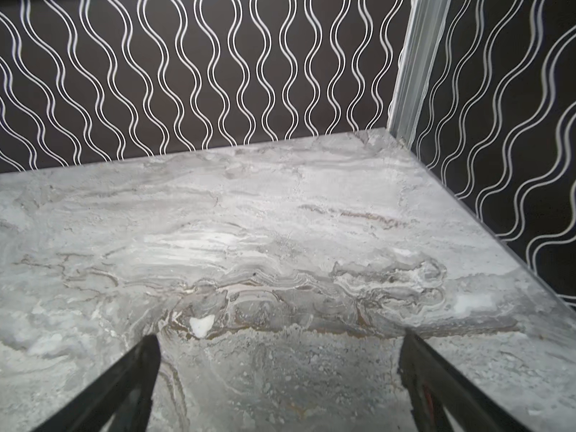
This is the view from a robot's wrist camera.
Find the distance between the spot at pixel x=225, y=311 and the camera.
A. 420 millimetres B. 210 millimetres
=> B.
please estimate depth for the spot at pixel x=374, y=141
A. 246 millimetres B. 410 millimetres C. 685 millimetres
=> B.
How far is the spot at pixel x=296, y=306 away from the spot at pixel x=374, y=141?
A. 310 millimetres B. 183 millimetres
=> A.
